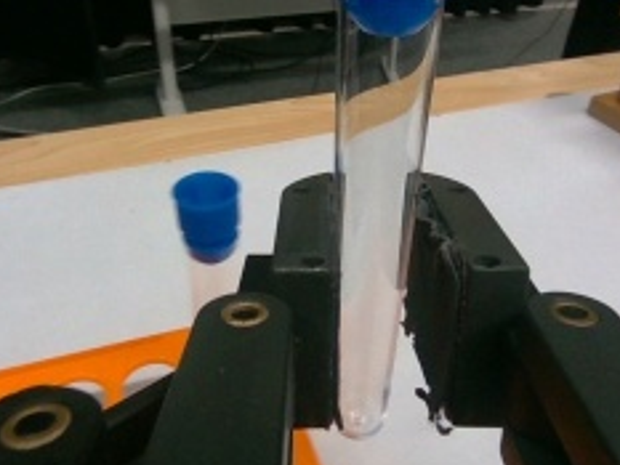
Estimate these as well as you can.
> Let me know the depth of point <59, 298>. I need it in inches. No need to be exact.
11in.
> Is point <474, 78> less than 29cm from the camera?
No.
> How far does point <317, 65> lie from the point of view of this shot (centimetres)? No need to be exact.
Looks like 202cm.
